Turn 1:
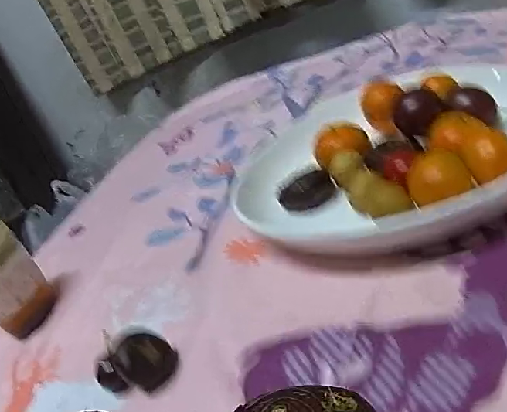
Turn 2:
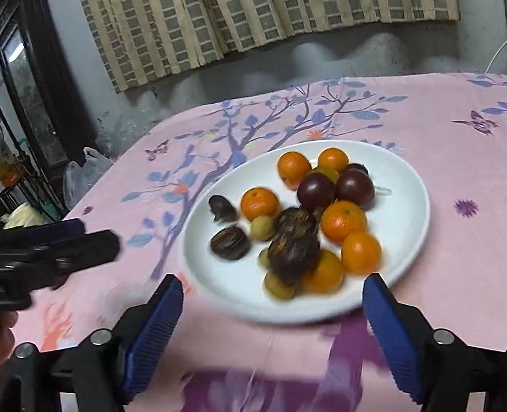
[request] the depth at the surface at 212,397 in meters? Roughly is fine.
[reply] about 0.19 meters
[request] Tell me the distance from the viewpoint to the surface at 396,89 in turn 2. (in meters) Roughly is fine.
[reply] about 0.48 meters
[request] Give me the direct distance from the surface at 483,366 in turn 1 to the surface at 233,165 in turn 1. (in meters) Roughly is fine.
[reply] about 0.38 meters
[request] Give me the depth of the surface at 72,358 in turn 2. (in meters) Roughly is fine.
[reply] about 0.07 meters
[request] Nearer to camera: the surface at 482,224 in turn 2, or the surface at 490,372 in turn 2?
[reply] the surface at 490,372 in turn 2
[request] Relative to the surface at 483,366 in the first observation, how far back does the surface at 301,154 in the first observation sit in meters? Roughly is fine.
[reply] about 0.25 meters
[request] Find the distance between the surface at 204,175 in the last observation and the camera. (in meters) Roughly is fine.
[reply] about 0.46 meters
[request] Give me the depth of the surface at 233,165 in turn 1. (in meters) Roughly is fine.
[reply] about 0.51 meters
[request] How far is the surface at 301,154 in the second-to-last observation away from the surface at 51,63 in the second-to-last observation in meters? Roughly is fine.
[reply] about 1.41 meters
